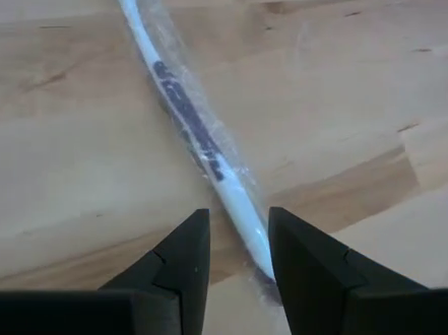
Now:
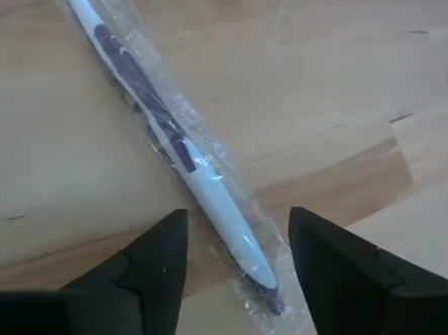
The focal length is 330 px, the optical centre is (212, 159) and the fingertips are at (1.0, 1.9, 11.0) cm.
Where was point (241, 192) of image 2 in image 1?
[259, 196]
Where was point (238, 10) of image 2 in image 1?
[263, 43]
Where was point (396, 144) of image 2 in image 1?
[404, 151]
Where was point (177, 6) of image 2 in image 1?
[215, 43]
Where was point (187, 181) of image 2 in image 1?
[216, 188]
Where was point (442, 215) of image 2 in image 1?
[446, 213]
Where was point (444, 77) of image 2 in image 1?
[447, 90]
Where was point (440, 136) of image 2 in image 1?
[444, 143]
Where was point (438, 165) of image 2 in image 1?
[442, 169]
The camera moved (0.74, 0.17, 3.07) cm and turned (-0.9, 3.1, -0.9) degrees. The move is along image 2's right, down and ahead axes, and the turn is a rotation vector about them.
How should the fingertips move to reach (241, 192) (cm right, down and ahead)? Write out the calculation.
In image 1: (259, 196)
Lens distortion: small
With the camera's turn undone = (259, 196) rotated by (0.9, -3.1, 0.9) degrees = (240, 191)
Parallax in x = 240 - 241 = -1 px, too small to triangulate
Depth ~ 12.7 cm
Right of the camera = (x - centre x) * depth / focal length = (241 - 212) * 12.7 / 330 = 1.1 cm
Down from the camera = (y - centre y) * depth / focal length = (192 - 159) * 12.7 / 330 = 1.3 cm
From the fingertips = (right, down, depth) - fingertips = (1.1, 1.3, 12.7) - (1.0, 1.9, 11.0) = (0.1, -0.6, 1.7) cm
If I closed now, would that point be between the fingertips? no
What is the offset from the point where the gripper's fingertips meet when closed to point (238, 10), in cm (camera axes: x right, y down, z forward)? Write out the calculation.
In image 1: (263, 43)
Lens distortion: small
With the camera's turn undone = (263, 43) rotated by (0.9, -3.1, 0.9) degrees = (247, 39)
Parallax in y = 39 - 10 = 29 px
Pixels from centre = 39 - 159 = -120 px
Depth = (focal length * move down - pixels from centre * move ahead) / parallax = (330 * 0.17 - (-120) * 3.07) / 29 = (56.1 - (-368.4)) / 29 = 424.5 / 29 = 14.6 cm
Right of the camera = (x - centre x) * depth / focal length = (238 - 212) * 14.6 / 330 = 1.2 cm
Down from the camera = (y - centre y) * depth / focal length = (10 - 159) * 14.6 / 330 = -6.6 cm
From the fingertips = (right, down, depth) - fingertips = (1.2, -6.6, 14.6) - (1.0, 1.9, 11.0) = (0.2, -8.5, 3.6) cm
If I closed now, would that point be between the fingertips? no
